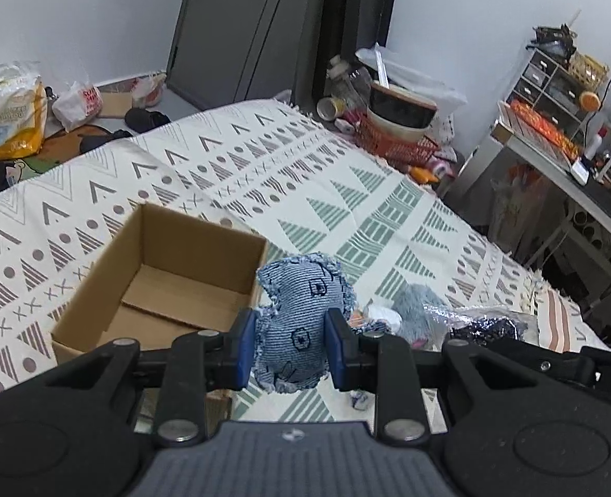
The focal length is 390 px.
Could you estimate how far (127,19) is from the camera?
1.243m

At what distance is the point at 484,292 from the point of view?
61.2 centimetres

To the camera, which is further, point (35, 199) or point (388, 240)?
point (388, 240)

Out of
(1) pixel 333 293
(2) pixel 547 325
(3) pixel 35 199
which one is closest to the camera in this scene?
(1) pixel 333 293

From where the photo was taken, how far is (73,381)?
0.251 ft

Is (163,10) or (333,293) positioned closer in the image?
(333,293)

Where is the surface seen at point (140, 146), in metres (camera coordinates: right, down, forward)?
(-0.276, -0.168, 0.590)

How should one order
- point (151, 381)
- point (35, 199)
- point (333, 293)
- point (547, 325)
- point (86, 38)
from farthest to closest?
point (86, 38), point (547, 325), point (35, 199), point (333, 293), point (151, 381)

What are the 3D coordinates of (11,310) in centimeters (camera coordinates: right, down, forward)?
(-32.7, 7.5, 33.7)

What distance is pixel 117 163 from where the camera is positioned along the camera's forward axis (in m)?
0.543

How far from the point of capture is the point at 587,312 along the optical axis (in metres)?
0.932

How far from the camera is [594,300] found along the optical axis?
2.963 ft

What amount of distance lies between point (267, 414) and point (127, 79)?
1.584 meters

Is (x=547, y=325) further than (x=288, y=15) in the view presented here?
No

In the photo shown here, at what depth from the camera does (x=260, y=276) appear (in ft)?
0.518

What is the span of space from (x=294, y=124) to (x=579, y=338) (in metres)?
0.748

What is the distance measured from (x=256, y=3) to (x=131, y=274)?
1.299 meters

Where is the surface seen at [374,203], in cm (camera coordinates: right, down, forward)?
(12.7, -8.2, 70.2)

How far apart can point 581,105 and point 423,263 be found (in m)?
0.680

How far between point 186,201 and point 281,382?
44.0 centimetres

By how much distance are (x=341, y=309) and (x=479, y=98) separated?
3.711 feet

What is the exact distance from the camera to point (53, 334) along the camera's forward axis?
0.839ft

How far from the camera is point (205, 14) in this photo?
4.612 ft
